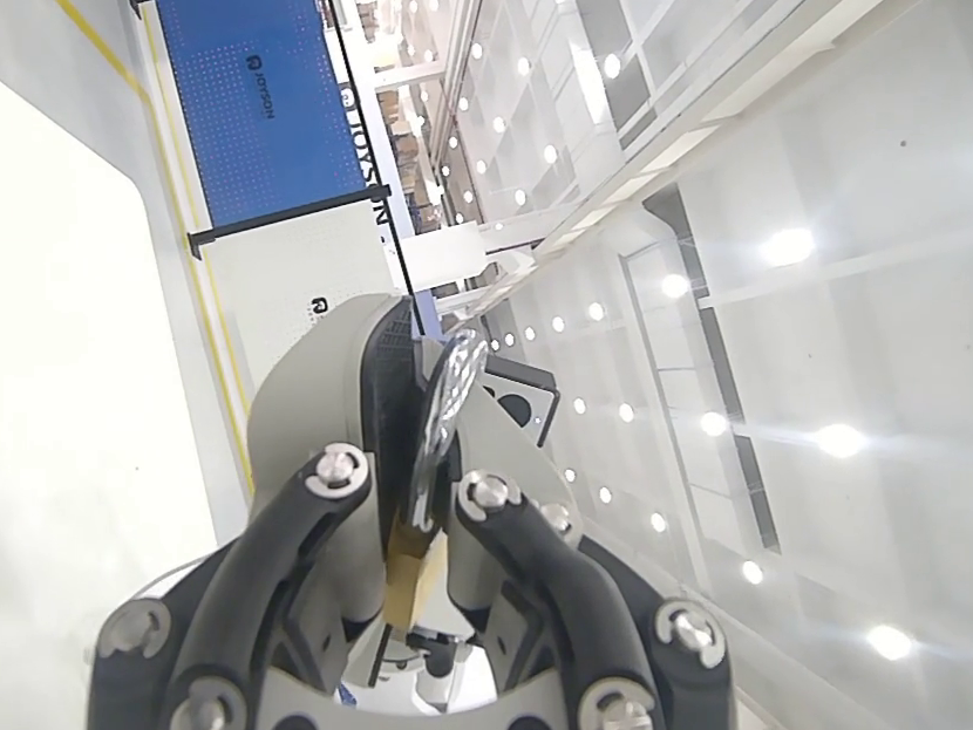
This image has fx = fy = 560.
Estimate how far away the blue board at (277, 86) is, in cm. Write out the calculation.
True size ≈ 82.2 cm
Edges: (183, 110), (334, 72)
Apparent size = √((334 - 183)² + (110 - 72)²) = 156 px
Distance from the camera = focal length · true size / apparent size = 560 · 82.2 / 156 = 295.1 cm
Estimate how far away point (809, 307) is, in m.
5.465
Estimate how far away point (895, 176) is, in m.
4.408
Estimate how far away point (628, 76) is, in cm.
666.6
